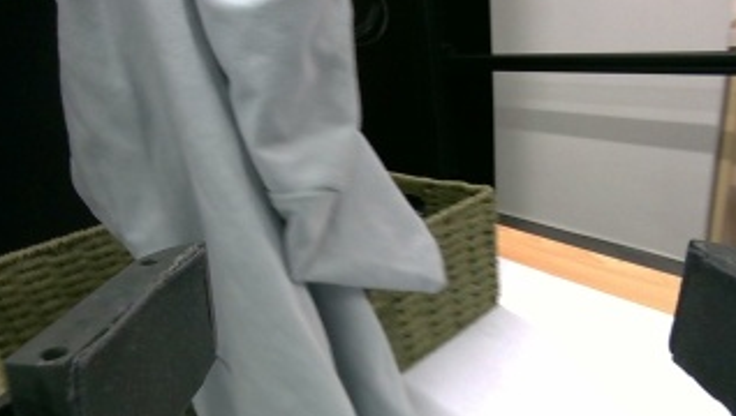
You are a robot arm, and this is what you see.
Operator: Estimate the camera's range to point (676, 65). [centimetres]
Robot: I'd estimate 98.5 centimetres.
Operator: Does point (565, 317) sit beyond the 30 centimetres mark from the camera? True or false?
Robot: true
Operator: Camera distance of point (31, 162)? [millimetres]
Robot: The depth is 994 millimetres.
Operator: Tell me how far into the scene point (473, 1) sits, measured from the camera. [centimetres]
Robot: Maybe 137.6 centimetres.
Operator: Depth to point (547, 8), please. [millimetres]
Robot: 1464 millimetres from the camera.
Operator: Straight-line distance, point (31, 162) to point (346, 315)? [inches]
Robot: They're about 37.5 inches apart.
